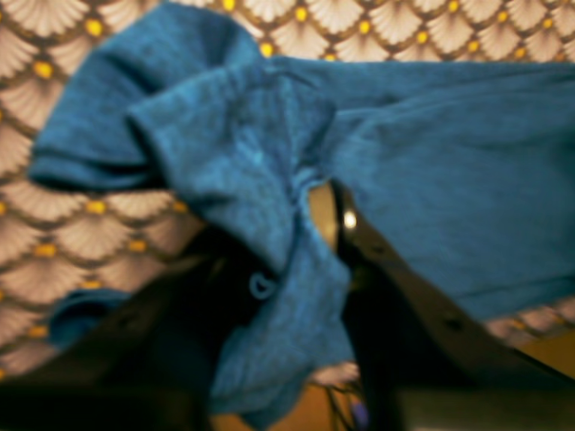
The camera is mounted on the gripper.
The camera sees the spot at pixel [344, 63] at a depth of 0.176 metres.
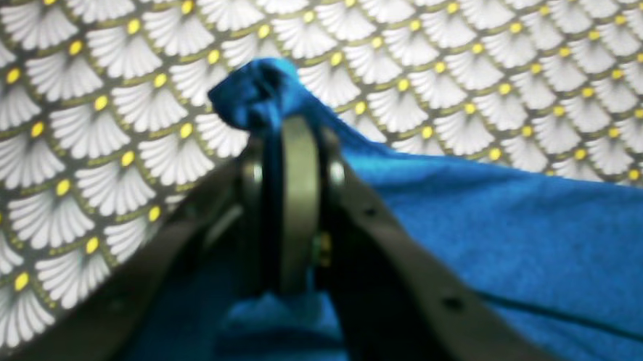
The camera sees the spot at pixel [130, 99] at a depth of 0.171 metres.
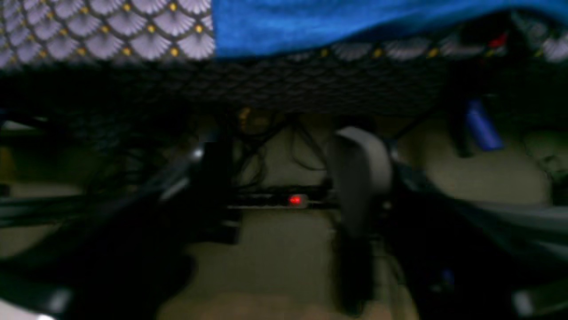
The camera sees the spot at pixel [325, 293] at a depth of 0.862 metres.
